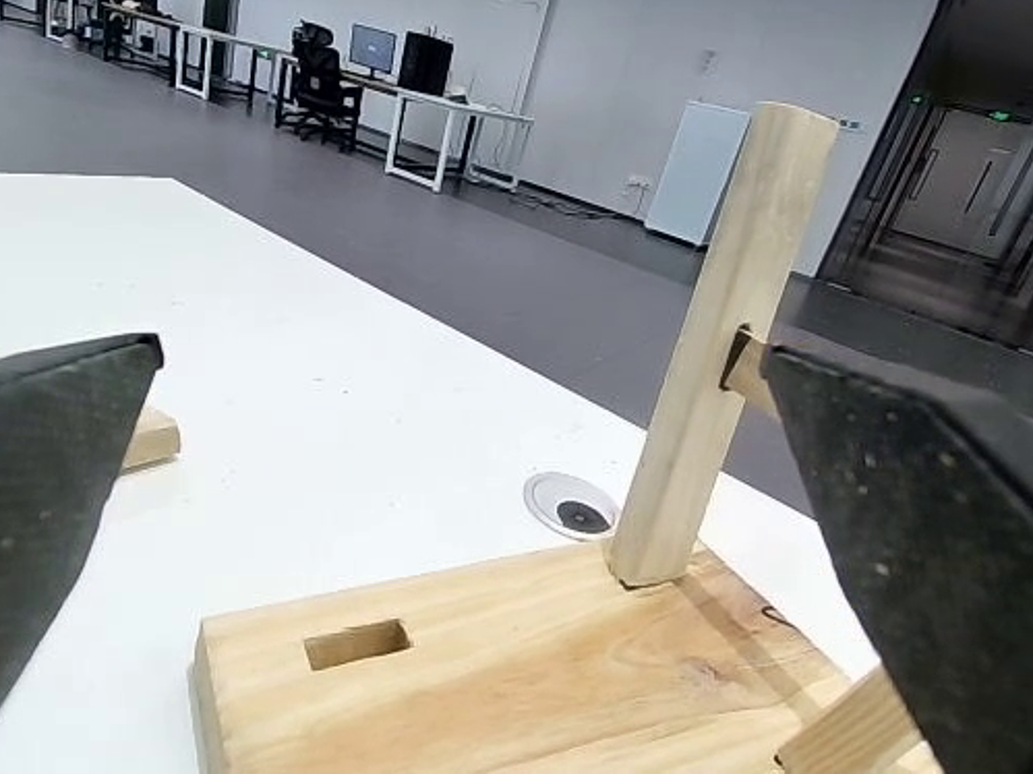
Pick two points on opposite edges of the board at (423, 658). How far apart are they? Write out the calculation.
Actual span ≈ 24.7 cm
Edges: (195, 658), (829, 658)
Span in the image = 829 - 195 = 634 px
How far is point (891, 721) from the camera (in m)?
0.194
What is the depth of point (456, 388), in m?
0.453
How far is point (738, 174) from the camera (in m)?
0.251
